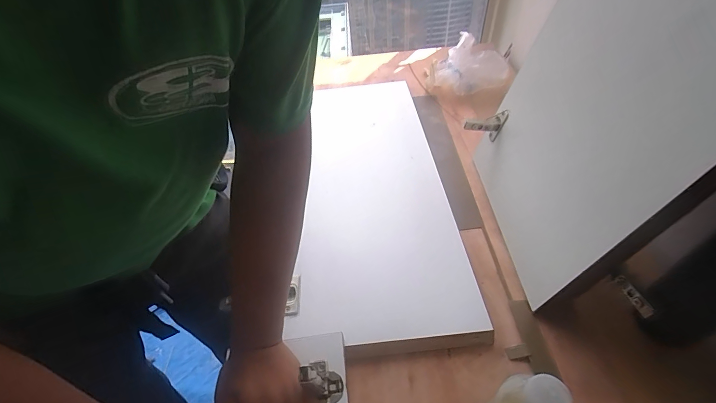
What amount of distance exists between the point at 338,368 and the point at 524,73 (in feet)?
1.753

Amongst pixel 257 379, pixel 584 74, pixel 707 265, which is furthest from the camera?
pixel 707 265

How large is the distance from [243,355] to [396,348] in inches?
8.05

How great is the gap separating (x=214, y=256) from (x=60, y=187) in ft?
1.116

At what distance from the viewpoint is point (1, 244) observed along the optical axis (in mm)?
246

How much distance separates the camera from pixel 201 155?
34.2cm

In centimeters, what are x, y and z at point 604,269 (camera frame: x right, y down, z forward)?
(33.3, 9.1, 45.8)

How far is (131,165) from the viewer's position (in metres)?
0.265

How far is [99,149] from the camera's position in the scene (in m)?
0.231

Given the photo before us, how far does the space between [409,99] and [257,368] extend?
68.7 centimetres

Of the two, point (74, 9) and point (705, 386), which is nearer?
point (74, 9)

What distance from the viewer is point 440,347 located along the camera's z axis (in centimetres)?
46.2

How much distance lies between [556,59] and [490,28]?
0.866m

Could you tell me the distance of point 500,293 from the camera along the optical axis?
0.509 meters

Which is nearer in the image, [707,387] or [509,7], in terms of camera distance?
[707,387]

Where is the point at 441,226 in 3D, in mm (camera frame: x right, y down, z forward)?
(146, 44, 598)

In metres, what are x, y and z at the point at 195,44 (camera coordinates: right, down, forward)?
(-0.105, -0.101, 0.219)

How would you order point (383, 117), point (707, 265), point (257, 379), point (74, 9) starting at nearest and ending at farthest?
point (74, 9) < point (257, 379) < point (707, 265) < point (383, 117)

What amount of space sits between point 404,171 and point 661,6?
0.470 meters

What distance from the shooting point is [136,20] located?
0.191 metres

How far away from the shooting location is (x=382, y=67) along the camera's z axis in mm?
1012

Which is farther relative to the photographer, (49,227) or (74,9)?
(49,227)

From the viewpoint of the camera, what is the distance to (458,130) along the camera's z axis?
0.793 meters
